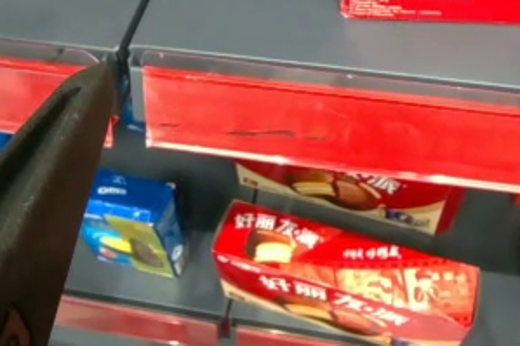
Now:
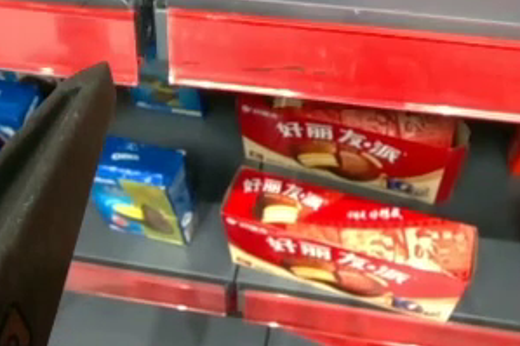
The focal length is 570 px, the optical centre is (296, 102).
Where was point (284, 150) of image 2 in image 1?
[278, 178]
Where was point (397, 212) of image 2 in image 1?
[395, 251]
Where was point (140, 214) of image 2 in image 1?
[128, 247]
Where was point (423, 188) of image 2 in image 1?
[423, 219]
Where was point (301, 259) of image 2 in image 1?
[296, 298]
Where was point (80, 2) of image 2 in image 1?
[48, 59]
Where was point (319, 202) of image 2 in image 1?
[314, 239]
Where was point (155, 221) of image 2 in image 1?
[144, 254]
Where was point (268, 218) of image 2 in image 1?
[261, 256]
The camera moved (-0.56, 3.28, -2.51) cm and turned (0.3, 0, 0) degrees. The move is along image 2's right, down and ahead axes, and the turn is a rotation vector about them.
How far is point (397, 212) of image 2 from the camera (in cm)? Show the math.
Match in image 1: (395, 251)
Lens distortion: small
With the camera's turn undone = (395, 251) rotated by (-0.3, 0, 0) degrees = (395, 254)
Shift in y = 254 - 212 = 42 px
Pixels from centre = 254 - 102 = 152 px
Depth = (focal length * move down - pixels from centre * move ahead) / shift = (570 * 3.28 - 152 * (-2.51)) / 42 = (1869.6 - (-381.52)) / 42 = 2251.12 / 42 = 53.6 cm
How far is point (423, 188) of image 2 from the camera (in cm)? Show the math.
Match in image 1: (423, 219)
Lens distortion: small
With the camera's turn undone = (423, 219) rotated by (-0.3, 0, 0) degrees = (423, 222)
Shift in y = 222 - 188 = 34 px
Pixels from centre = 222 - 102 = 120 px
Depth = (focal length * move down - pixels from centre * move ahead) / shift = (570 * 3.28 - 120 * (-2.51)) / 34 = (1869.6 - (-301.2)) / 34 = 2170.8 / 34 = 63.8 cm
